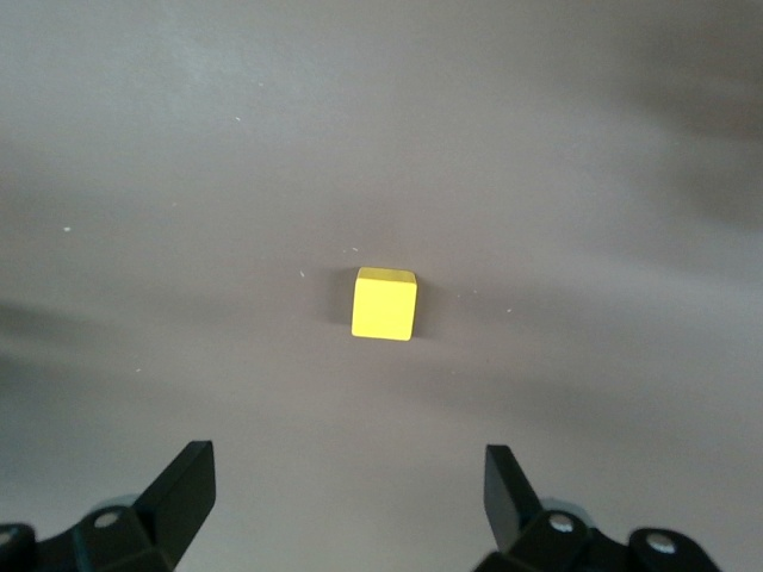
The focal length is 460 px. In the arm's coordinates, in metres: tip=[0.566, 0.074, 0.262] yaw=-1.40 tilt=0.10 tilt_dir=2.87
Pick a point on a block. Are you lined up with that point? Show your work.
Block: at (384, 304)
Going straight down, the gripper lands at: (380, 305)
Error right in the image ≈ 0.003 m
Error up in the image ≈ 0.000 m
Image right, in the arm's axes = (cos(yaw), sin(yaw)) = (cos(-1.40), sin(-1.40)) = (0.170, -0.985)
Image up, in the arm's axes = (-sin(yaw), cos(yaw)) = (0.985, 0.170)
Move = error right × image right + error up × image up = 0.003 × (0.170, -0.985) + 0.000 × (0.985, 0.170) = (0.001, -0.003) m
Target = tip + move = (0.566, 0.074) + (0.001, -0.003) = (0.567, 0.071) m
Length of the move = √(0.001² + (-0.003)²) = 0.003 m
Lined up (within 0.02 m)? 0.003 < 0.02, so yes
